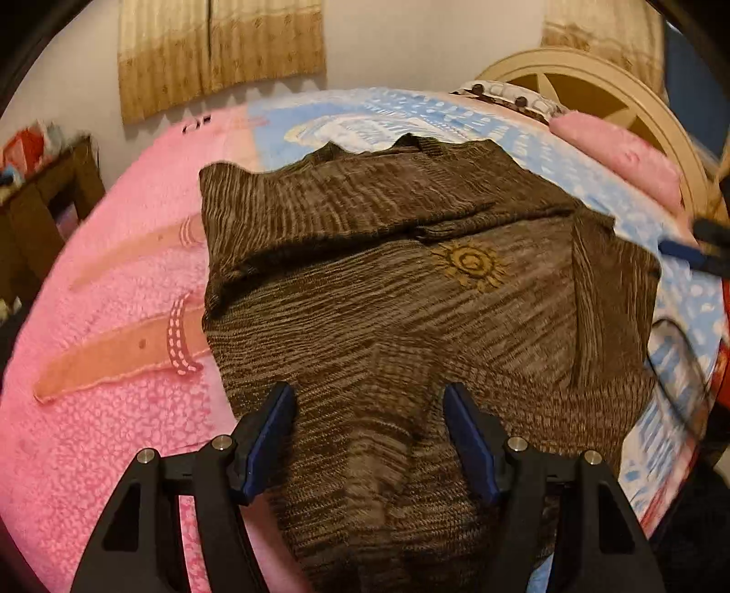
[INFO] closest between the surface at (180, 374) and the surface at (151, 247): the surface at (180, 374)
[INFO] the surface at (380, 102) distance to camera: 65 centimetres
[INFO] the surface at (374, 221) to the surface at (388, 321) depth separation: 5 centimetres
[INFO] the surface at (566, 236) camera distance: 21 centimetres
